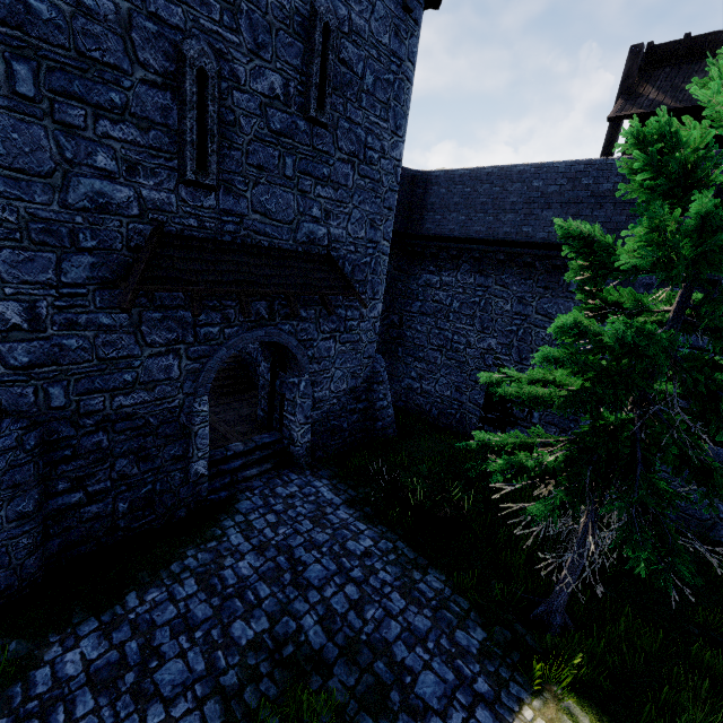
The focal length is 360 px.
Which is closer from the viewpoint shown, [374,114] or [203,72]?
[203,72]

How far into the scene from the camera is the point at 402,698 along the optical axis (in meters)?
5.51

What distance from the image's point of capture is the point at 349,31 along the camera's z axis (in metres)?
8.84

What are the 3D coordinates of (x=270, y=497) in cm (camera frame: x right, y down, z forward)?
(-242, 362, 962)

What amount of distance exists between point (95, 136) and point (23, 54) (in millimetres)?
1136

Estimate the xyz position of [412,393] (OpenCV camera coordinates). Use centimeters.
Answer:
(249, 156, 1755)

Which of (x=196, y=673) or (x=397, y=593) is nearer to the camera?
(x=196, y=673)

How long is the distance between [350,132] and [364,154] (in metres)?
0.70

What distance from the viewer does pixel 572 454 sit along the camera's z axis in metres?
5.46

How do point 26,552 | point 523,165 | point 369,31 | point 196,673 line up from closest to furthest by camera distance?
point 196,673, point 26,552, point 369,31, point 523,165

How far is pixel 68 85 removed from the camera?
5.61 m

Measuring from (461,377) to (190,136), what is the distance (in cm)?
1267

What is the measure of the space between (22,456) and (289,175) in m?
7.78

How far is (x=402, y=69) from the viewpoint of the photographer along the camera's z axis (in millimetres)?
10383

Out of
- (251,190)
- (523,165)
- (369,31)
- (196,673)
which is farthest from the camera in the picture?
(523,165)

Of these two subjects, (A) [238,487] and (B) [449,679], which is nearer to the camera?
(B) [449,679]

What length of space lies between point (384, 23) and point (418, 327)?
34.7 ft

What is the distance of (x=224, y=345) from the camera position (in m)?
8.64

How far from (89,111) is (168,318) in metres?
3.62

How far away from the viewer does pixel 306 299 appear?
10148mm

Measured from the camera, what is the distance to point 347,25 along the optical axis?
8750mm

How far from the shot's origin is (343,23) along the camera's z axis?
341 inches

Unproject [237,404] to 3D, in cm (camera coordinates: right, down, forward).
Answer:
(-468, 164, 1366)
